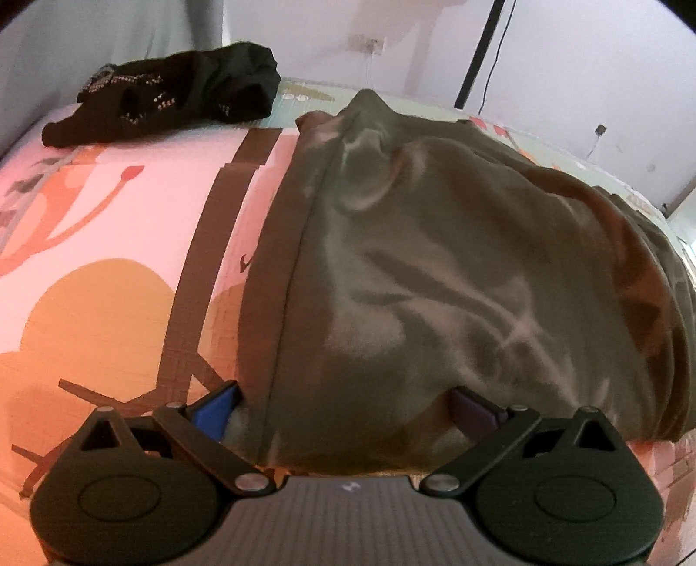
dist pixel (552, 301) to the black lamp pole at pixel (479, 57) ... 43.5in
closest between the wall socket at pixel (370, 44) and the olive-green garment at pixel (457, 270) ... The olive-green garment
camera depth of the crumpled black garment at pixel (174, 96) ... 9.4in
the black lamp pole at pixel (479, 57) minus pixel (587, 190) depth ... 23.8in
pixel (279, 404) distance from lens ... 4.8in
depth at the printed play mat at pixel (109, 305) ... 6.0in
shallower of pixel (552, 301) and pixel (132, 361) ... Pixel (132, 361)
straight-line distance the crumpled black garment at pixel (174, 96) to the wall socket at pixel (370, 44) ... 42.7in
